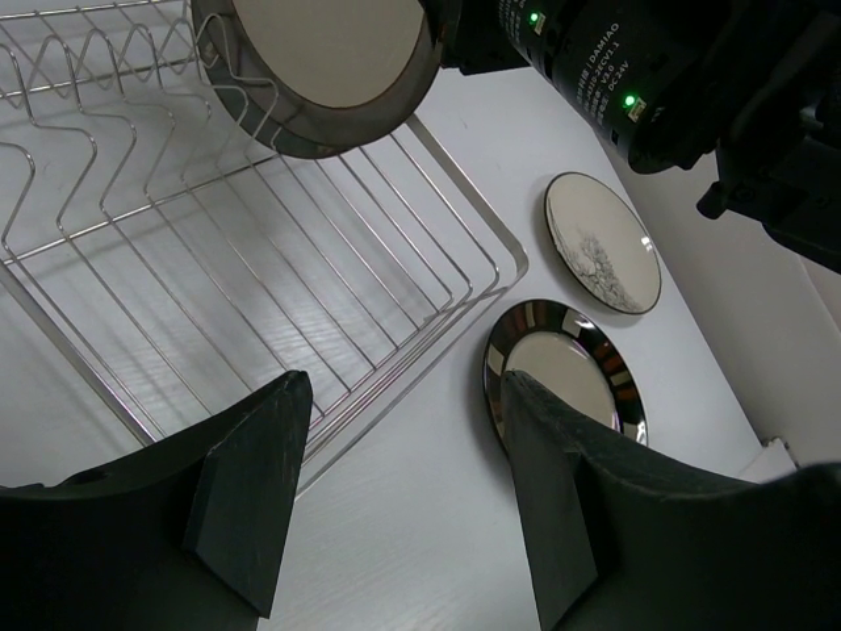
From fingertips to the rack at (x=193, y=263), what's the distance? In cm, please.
The distance separating the rack from the fingertips is 28.7 centimetres.

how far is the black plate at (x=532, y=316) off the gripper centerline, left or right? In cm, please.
The TCP must translate sideways to align with the black plate at (x=532, y=316), by 12.0 centimetres right.

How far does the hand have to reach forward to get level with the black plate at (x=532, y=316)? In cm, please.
The axial distance from the jaws to the black plate at (x=532, y=316) is 26.3 centimetres.

